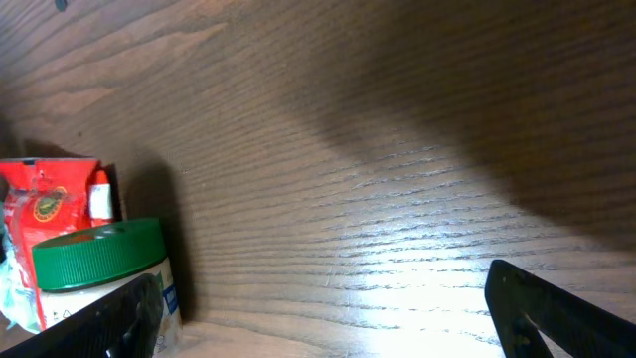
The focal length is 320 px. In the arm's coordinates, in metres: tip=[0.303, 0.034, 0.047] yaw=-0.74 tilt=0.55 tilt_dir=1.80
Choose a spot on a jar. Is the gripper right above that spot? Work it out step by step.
Jar: pixel (91, 260)
Going straight down, the gripper lands at: (375, 238)
Offset right in the image ≈ -0.137 m
Offset up in the image ≈ -0.018 m
Image right, in the arm's axes = (cos(yaw), sin(yaw)) = (cos(-0.74), sin(-0.74)) = (0.738, -0.674)
Image up, in the arm's axes = (-sin(yaw), cos(yaw)) = (0.674, 0.738)
Move = offset right · image right + offset up · image up = -0.137 · (0.738, -0.674) + (-0.018) · (0.674, 0.738) = (-0.113, 0.079) m
New position = tip + move = (0.303, 0.034) + (-0.113, 0.079) = (0.190, 0.113) m
Length of the move = √((-0.113)² + 0.079²) = 0.138 m
Lined up (within 0.02 m)? 0.138 ≥ 0.02, so no
